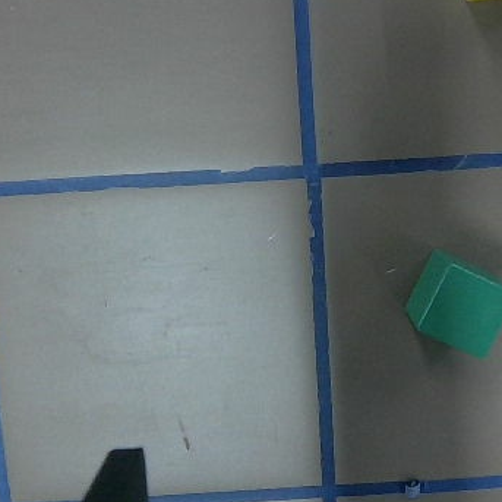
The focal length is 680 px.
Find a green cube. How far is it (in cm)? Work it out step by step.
Location: (458, 305)
Edge pixels: (416, 284), (500, 325)
Size in pixels = sqrt((500 - 416)^2 + (325 - 284)^2) = 93 px
Actual size ≈ 6.1 cm
Depth = focal length * actual size / size in pixels = 680 * 6.1 / 93 = 44.6 cm
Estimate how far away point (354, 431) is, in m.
0.50
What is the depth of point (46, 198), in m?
0.47
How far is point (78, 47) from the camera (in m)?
0.45
